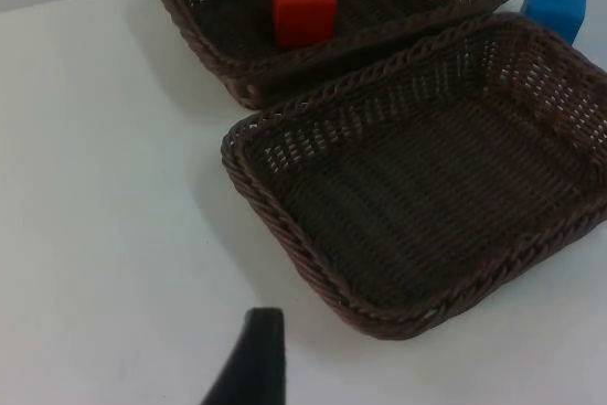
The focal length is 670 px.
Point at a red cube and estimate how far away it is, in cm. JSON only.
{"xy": [302, 3], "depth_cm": 56.7}
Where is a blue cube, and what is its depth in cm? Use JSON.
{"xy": [554, 3], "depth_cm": 59.8}
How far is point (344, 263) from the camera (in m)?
0.463
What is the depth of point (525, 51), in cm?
55.2
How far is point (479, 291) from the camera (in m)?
0.398
